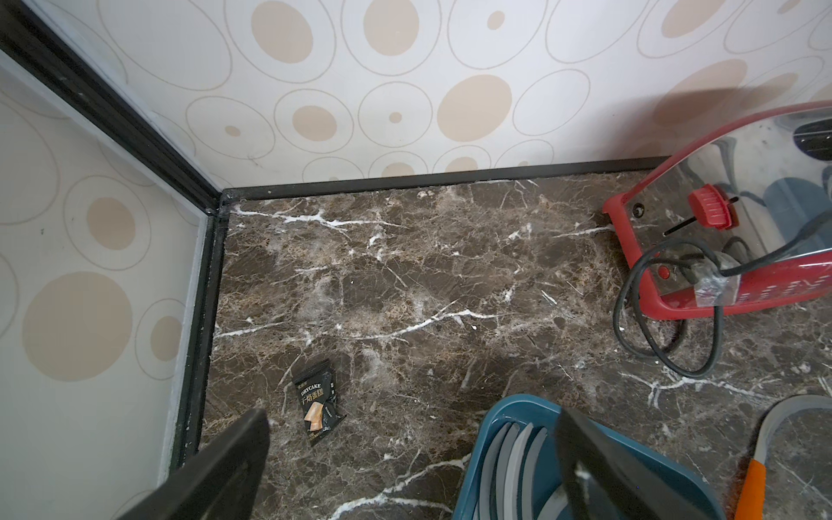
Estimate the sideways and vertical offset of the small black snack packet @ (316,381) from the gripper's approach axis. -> It's 11.9 centimeters to the left and 20.1 centimeters down in the gripper's frame.
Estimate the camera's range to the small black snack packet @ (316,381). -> 35.9 centimeters, roughly.
